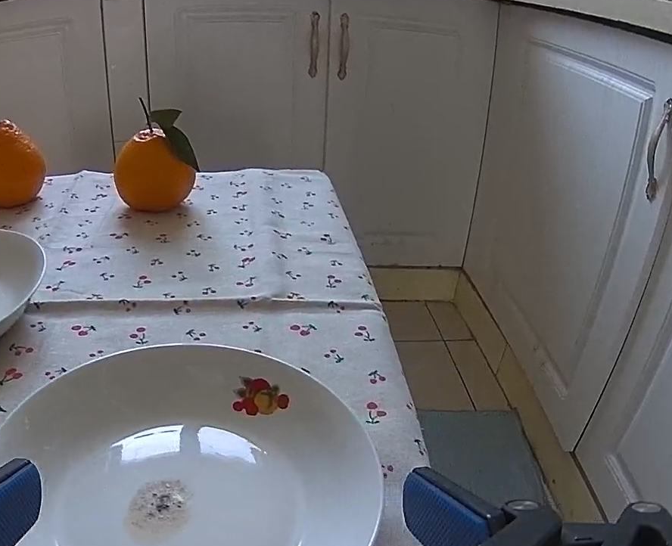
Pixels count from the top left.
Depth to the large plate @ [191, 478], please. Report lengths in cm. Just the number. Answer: 25.6
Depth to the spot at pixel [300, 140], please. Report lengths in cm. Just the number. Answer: 123.8
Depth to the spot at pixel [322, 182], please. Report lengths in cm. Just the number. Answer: 64.8
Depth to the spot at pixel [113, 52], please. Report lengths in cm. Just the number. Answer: 106.9
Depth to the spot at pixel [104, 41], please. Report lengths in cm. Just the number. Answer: 105.2
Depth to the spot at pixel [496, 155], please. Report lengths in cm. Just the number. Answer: 124.5
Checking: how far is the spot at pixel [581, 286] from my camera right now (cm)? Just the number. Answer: 91.3
